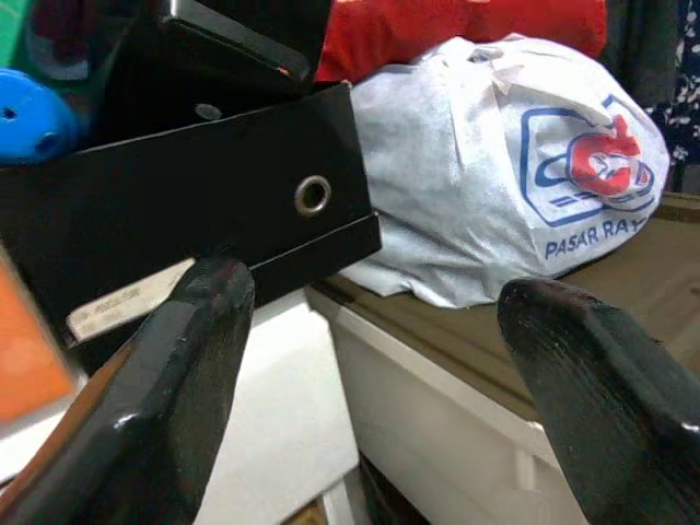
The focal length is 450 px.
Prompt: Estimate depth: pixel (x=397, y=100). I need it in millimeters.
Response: about 394 millimeters

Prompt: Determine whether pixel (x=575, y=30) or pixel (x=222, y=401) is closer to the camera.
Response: pixel (x=222, y=401)

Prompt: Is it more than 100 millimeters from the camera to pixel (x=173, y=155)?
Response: yes

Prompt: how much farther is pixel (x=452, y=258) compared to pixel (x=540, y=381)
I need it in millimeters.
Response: about 292 millimeters

